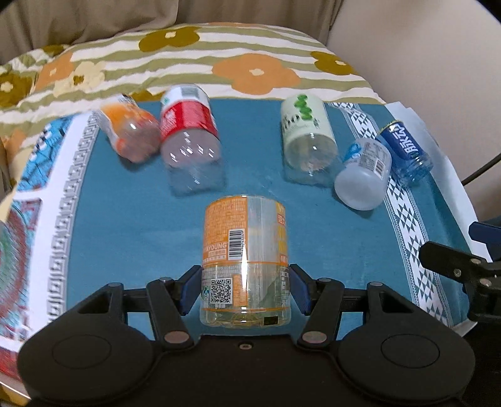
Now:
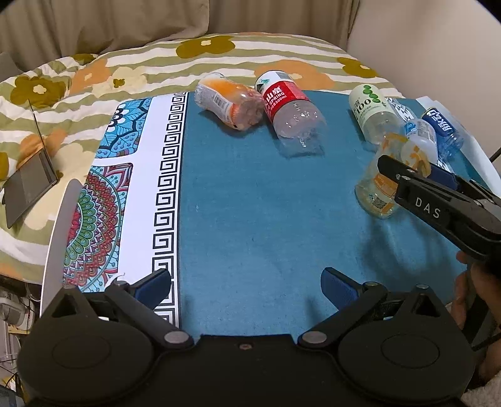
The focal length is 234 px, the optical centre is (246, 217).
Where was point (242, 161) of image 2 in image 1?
[130, 201]
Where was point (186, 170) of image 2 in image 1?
[81, 211]
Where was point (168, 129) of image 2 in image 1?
[75, 159]
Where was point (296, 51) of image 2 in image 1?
[265, 44]
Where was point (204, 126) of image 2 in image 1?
[106, 156]
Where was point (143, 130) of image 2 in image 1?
[56, 160]
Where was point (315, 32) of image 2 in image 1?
[295, 22]
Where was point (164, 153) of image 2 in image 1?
[66, 189]
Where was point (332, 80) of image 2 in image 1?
[298, 77]
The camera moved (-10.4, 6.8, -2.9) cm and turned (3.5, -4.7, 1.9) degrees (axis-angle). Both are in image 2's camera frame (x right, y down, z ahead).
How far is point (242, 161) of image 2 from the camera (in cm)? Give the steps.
Match in image 1: (130, 201)
Lens distortion: too large to triangulate
Depth ~ 27.3 cm
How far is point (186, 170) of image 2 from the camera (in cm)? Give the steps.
Match in image 1: (81, 211)
Lens distortion: too large to triangulate
Depth ~ 26.3 cm
